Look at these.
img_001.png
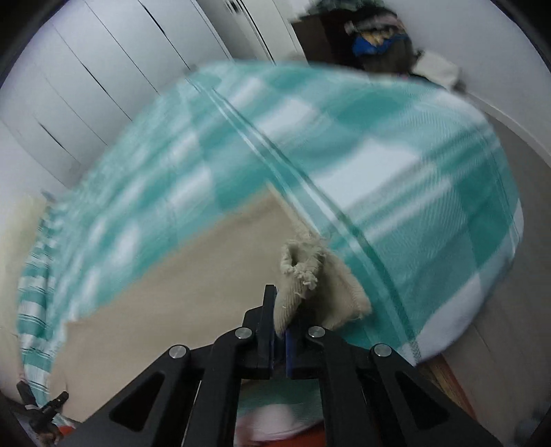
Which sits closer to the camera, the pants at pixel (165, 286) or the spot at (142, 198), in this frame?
pants at pixel (165, 286)
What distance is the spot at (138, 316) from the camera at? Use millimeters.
195
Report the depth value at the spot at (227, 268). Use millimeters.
178
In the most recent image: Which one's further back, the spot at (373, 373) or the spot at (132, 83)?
spot at (132, 83)
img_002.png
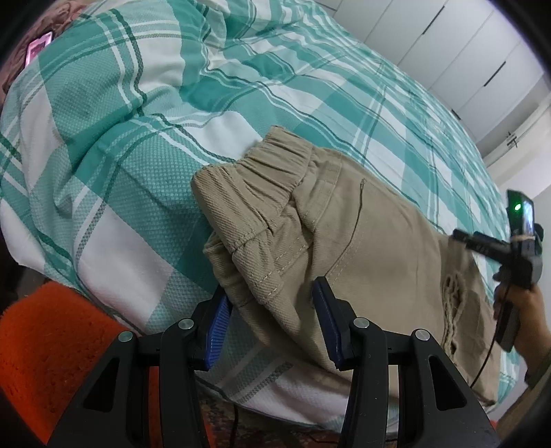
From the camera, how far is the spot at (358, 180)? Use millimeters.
168
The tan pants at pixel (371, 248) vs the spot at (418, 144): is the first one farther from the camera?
No.
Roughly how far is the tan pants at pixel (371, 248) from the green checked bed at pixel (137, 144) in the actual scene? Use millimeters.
189
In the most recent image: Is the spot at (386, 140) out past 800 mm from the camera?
No.
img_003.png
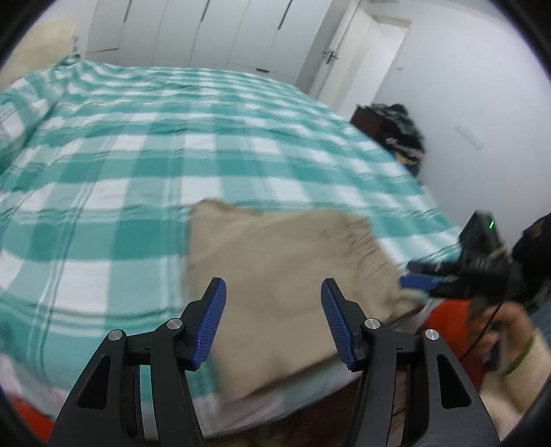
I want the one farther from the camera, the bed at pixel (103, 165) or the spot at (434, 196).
spot at (434, 196)
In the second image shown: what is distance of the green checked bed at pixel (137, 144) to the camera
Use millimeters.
121
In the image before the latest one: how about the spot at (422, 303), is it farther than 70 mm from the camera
Yes.
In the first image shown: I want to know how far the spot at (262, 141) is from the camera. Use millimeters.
265
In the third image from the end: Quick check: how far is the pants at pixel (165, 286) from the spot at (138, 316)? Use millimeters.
60
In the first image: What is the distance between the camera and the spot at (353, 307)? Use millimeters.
112
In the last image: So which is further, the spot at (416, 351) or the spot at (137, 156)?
spot at (137, 156)
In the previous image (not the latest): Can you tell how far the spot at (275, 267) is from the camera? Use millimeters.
104
